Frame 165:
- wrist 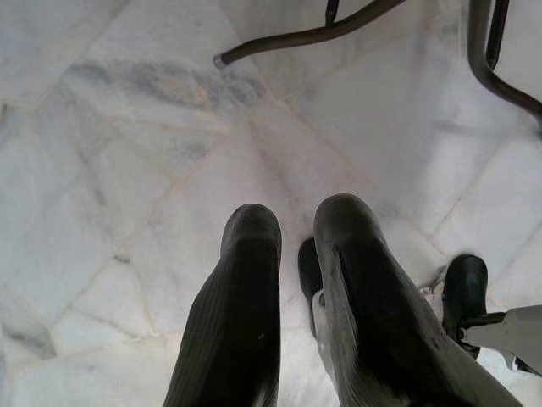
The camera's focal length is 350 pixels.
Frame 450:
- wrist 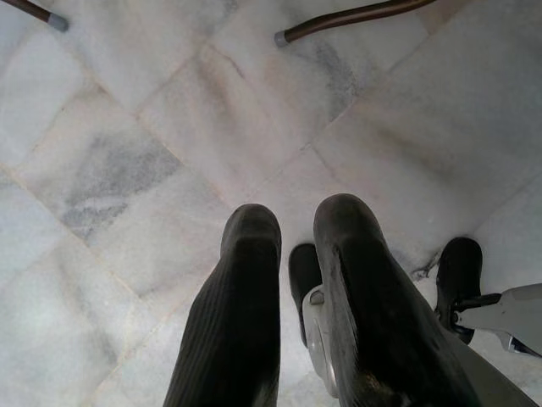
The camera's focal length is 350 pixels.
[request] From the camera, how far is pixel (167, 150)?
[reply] about 26.0 inches
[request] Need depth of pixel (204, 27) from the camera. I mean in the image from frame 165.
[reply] about 26.1 inches
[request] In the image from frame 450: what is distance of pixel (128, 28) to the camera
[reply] about 26.5 inches
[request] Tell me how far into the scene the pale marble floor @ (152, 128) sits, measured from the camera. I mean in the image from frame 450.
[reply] about 26.2 inches
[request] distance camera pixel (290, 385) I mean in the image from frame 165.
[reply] about 25.1 inches
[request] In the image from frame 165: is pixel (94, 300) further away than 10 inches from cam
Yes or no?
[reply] yes
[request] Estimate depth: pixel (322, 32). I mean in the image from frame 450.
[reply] about 25.7 inches
